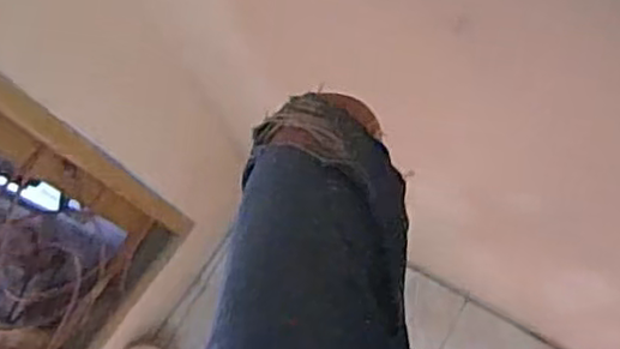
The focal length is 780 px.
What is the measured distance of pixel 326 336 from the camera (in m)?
0.616

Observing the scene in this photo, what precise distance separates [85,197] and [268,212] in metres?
1.390

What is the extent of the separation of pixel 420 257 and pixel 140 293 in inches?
33.70

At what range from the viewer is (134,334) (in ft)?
8.087

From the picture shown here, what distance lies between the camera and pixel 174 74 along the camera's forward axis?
74.06 inches

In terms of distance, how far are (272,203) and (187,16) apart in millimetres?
1211

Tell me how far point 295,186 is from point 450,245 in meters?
1.403

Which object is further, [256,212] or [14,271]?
[14,271]

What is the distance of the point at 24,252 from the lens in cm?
218.6

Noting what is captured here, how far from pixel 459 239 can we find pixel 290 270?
1.396m

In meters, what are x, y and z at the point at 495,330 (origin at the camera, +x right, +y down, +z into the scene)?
(0.584, 0.487, 2.449)

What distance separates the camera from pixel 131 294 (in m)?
2.414

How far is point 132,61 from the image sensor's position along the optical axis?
1.818m

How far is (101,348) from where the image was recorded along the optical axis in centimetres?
240.8

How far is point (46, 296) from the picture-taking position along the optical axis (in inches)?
88.35

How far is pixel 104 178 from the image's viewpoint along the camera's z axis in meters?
1.975

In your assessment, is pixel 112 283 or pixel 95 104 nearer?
pixel 95 104

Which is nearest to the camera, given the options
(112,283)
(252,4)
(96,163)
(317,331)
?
(317,331)

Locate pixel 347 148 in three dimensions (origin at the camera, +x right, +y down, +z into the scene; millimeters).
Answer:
(33, -23, 672)

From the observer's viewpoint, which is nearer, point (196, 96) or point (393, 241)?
point (393, 241)

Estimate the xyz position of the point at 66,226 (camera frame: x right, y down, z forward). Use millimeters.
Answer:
(-645, 132, 2235)

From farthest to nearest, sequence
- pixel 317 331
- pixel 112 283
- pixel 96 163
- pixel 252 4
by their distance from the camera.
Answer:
pixel 112 283, pixel 96 163, pixel 252 4, pixel 317 331

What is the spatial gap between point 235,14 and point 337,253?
3.982 feet
